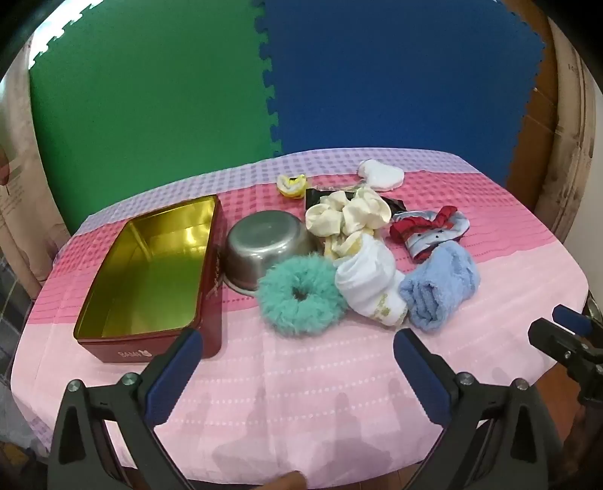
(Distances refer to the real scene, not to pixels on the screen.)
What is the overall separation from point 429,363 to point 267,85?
0.584 metres

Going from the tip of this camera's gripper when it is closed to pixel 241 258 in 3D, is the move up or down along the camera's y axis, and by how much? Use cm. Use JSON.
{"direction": "up", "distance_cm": 3.6}

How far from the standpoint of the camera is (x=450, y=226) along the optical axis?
0.252 metres

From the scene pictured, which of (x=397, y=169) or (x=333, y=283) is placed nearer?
(x=333, y=283)

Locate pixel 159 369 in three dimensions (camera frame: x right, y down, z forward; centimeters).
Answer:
(-5.2, 4.2, 6.9)

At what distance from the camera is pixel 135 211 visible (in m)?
0.450

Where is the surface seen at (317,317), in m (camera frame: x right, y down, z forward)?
(0.018, 0.050, 0.195)

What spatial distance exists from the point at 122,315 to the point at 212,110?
48.0 cm

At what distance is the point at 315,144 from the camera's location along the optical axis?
1.794ft

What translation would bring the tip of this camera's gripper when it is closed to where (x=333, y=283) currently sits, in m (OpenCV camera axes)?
(0.033, -0.013, 0.077)

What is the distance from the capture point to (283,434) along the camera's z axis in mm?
137

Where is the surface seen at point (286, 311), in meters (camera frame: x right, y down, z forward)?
(-0.009, 0.045, 0.196)

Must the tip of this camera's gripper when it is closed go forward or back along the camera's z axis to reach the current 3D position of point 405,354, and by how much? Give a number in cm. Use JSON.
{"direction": "back", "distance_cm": 3.9}

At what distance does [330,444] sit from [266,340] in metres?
0.109

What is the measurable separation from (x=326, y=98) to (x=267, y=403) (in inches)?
23.65

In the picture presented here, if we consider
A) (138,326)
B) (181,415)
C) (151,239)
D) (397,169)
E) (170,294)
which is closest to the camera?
(181,415)

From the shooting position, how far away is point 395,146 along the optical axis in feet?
1.837

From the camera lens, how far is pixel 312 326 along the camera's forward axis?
0.635 ft

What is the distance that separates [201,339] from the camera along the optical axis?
0.335ft

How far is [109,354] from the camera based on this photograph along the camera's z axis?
0.161 m

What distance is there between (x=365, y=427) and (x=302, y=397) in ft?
0.184

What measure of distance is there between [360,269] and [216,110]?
20.21 inches

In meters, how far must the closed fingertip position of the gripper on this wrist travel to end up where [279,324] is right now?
0.070

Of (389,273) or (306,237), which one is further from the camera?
(306,237)

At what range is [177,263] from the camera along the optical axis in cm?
29.3

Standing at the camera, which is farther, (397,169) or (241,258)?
(397,169)

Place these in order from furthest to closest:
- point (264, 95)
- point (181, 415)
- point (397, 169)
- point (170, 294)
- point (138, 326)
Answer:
point (264, 95)
point (397, 169)
point (170, 294)
point (138, 326)
point (181, 415)
